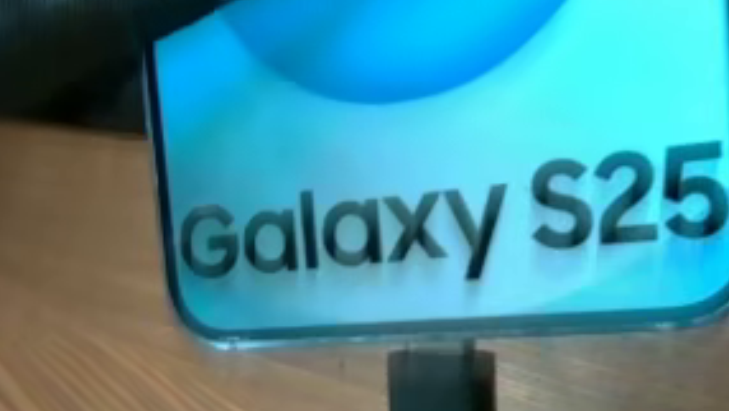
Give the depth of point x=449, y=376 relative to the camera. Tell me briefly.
Measured from the camera, point x=449, y=376 is 0.091 m away.
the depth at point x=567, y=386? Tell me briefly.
The range from the camera to point x=567, y=386 is 0.277 m.
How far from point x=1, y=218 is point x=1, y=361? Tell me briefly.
Taking depth into account, point x=1, y=361 and point x=1, y=218 are 0.113 m apart.
